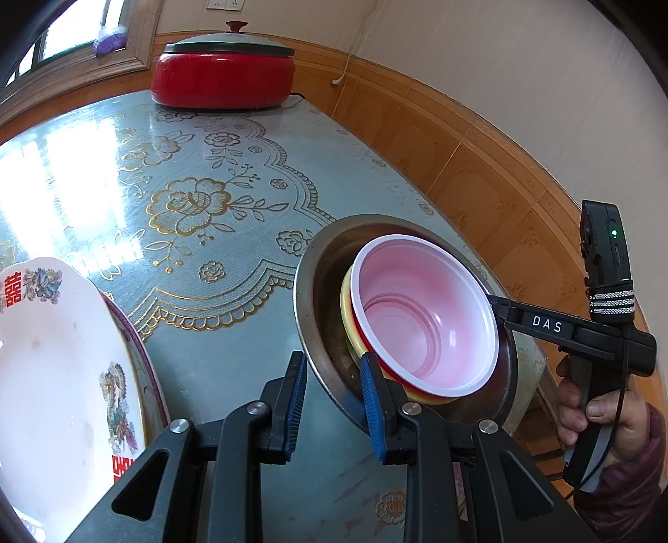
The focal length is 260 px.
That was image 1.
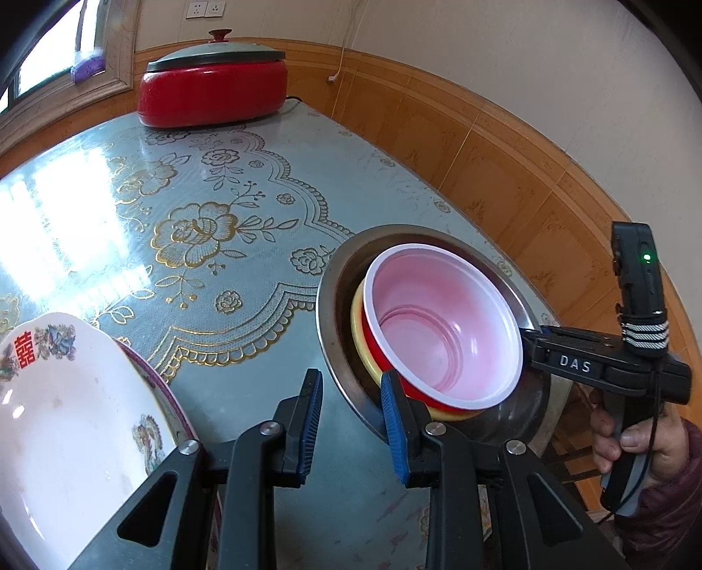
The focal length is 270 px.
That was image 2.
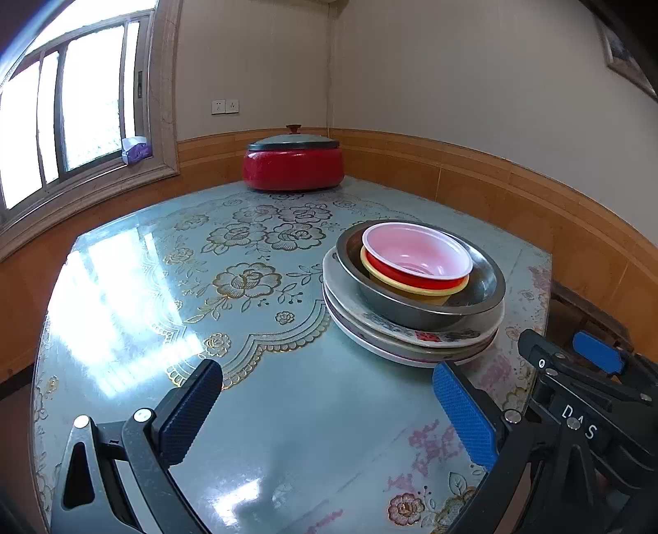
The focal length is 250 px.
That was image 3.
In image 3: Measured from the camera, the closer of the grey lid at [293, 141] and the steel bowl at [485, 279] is the steel bowl.
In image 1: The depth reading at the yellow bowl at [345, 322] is 13.4 cm.
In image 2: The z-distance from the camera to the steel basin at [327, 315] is 13.8 cm.
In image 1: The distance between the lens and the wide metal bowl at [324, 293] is 15.3 cm.
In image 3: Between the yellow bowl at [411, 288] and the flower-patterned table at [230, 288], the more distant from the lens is the flower-patterned table.
